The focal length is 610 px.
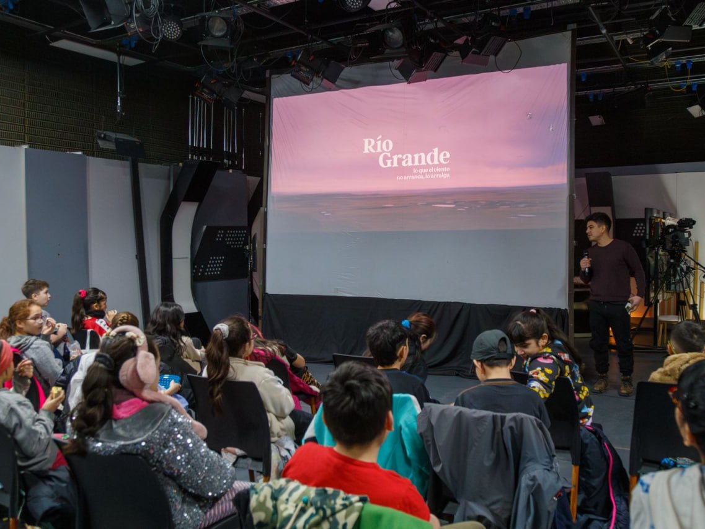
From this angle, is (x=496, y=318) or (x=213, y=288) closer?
(x=496, y=318)

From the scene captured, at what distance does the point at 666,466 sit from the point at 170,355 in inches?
103

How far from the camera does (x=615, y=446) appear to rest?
4183 millimetres

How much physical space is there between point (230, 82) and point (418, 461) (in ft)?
20.5

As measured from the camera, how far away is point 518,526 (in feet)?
6.78

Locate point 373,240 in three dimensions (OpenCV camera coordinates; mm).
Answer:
(237, -274, 6871)

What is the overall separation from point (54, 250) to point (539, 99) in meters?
5.36

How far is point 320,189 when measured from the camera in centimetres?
714

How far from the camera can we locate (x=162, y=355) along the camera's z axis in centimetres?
353

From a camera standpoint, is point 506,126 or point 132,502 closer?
point 132,502

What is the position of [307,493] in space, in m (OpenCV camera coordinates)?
(-0.10, 0.51, 1.35)

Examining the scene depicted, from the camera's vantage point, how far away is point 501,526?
215cm

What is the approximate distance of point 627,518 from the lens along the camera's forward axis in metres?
2.61

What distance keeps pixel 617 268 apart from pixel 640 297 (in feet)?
0.99

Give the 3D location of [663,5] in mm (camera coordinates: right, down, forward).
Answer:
(2793, -2327, 5521)

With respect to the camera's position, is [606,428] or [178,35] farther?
[178,35]

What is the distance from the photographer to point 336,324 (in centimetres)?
710

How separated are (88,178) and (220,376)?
5.06 m

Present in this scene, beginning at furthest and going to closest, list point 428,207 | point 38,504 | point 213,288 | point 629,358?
point 213,288
point 428,207
point 629,358
point 38,504

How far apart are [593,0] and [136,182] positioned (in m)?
5.40

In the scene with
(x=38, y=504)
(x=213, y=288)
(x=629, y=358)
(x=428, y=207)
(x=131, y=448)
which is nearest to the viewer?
(x=131, y=448)

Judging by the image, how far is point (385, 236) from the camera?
6805 mm

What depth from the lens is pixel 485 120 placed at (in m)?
6.30
